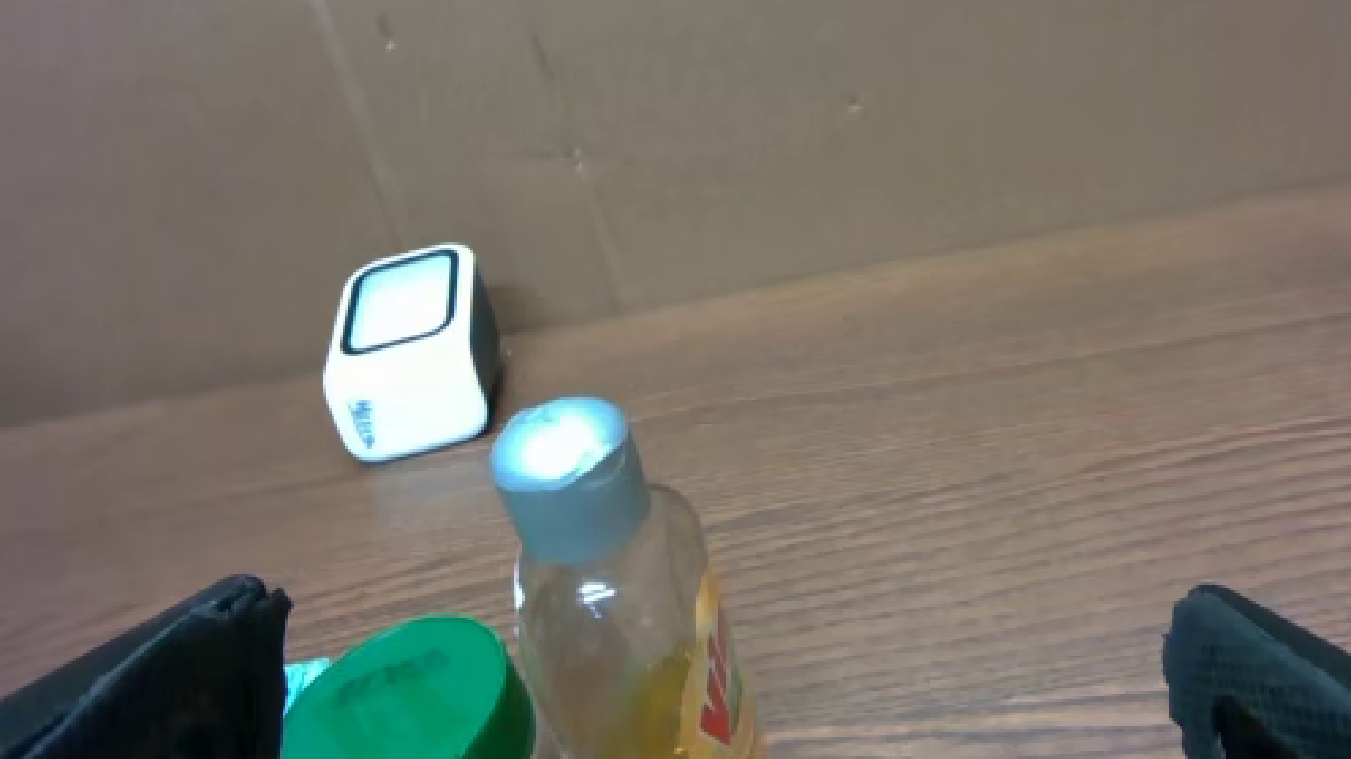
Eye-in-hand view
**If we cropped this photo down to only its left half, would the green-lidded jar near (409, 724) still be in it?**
yes

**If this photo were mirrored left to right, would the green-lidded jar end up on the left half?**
no

